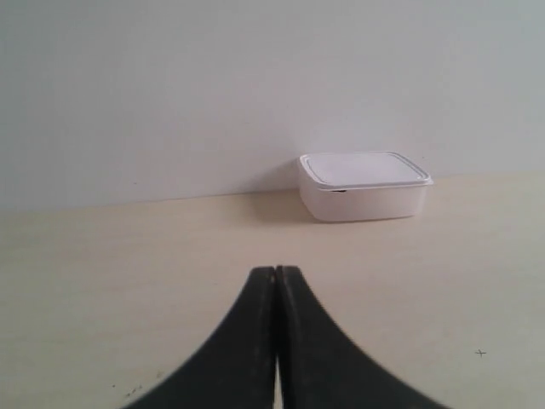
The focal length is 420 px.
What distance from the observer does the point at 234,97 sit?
2.046 ft

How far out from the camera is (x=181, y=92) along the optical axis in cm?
60.3

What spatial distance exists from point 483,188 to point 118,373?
653mm

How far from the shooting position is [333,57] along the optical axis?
0.628 m

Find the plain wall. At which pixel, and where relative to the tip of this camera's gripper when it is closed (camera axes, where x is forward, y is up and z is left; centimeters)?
(255, 86), offset (50.3, 17.9, 2.5)

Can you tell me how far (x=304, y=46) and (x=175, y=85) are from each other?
19.4 centimetres

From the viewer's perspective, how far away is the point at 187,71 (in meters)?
0.592

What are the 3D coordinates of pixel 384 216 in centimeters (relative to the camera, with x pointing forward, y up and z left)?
(63.4, -4.6, -17.1)

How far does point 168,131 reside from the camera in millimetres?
625

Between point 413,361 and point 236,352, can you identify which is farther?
point 413,361

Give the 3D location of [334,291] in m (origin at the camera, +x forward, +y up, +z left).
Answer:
(0.481, -0.122, -0.072)

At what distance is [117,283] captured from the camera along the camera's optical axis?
488 millimetres

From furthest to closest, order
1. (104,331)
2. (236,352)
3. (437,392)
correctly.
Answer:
(104,331), (437,392), (236,352)

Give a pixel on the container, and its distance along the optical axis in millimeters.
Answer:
[364,184], 600 millimeters

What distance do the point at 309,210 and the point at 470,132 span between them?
336 mm

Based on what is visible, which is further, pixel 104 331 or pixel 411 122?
pixel 411 122

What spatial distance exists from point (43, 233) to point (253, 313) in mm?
583

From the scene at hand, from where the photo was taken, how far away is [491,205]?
690 millimetres

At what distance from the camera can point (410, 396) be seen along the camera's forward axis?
6.0 centimetres
